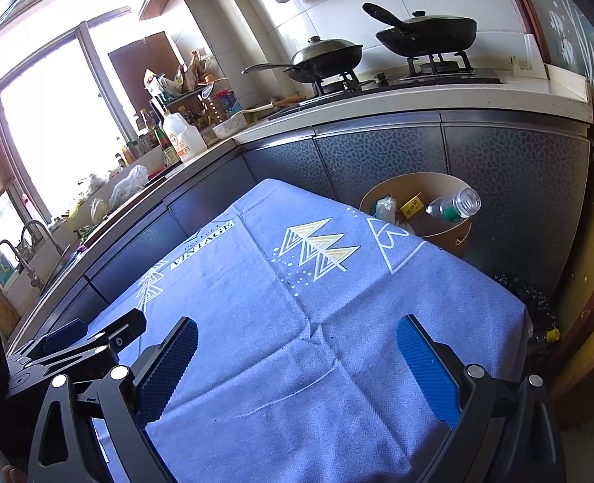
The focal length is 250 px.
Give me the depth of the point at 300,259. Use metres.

Roughly 0.334 metres from the viewpoint.

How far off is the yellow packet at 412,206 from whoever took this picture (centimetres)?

The depth is 38.3 centimetres.

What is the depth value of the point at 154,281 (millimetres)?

The depth is 483 millimetres.

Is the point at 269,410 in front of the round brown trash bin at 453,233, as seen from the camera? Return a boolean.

true

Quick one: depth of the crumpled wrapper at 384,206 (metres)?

Maybe 0.383 metres.

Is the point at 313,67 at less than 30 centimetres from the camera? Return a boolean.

false

